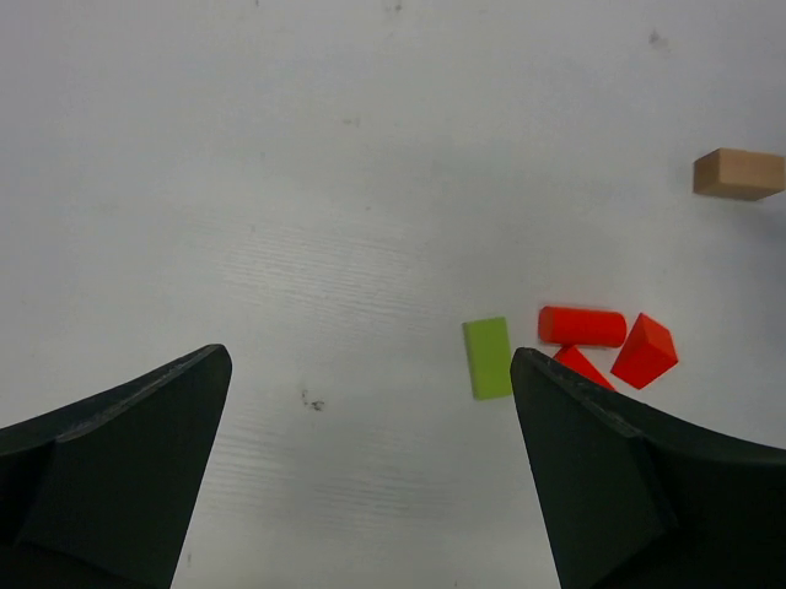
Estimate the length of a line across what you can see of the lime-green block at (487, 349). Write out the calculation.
Physical size ~ 5.0 cm
Endpoints: (483, 319), (495, 398)
Size in the image = sqrt((495 - 483)**2 + (398 - 319)**2) = 80 px
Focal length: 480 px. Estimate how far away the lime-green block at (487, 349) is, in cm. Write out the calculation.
Distance = focal length * physical size / size in the image = 480 * 5.0 / 80 = 30.0 cm
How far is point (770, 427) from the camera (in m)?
0.331
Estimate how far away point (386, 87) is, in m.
0.322
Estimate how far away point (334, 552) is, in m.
0.295
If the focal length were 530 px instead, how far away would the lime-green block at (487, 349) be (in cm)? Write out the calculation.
Distance = focal length * physical size / size in the image = 530 * 5.0 / 80 = 33.1 cm
